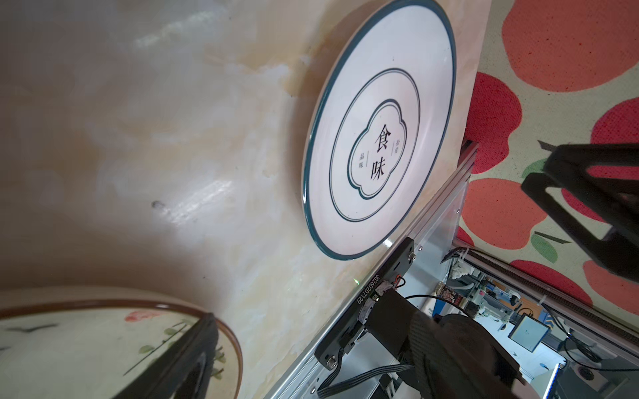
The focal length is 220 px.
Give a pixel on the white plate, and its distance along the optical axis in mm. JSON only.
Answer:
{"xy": [378, 131], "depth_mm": 175}

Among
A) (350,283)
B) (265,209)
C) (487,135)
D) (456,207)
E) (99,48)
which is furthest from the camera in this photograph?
(456,207)

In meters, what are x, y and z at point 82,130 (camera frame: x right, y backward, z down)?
(-0.077, -0.074, -0.020)

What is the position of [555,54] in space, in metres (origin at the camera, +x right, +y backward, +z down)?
(0.288, -0.266, -0.157)

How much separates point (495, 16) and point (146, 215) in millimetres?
421

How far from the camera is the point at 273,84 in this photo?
11.1cm

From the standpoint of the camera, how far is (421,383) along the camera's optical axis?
0.284 feet

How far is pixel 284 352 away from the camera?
0.22 m

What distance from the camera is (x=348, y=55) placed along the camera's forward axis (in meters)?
0.11

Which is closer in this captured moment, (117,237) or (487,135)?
(117,237)

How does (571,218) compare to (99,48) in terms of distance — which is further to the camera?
(571,218)

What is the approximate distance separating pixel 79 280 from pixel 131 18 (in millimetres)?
93

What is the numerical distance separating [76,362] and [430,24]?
25.1cm

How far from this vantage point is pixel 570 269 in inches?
16.16

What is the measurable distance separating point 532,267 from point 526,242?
2.90 inches

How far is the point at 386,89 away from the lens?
16.2 cm

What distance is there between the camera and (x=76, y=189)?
0.257ft

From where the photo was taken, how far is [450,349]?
2.80 inches
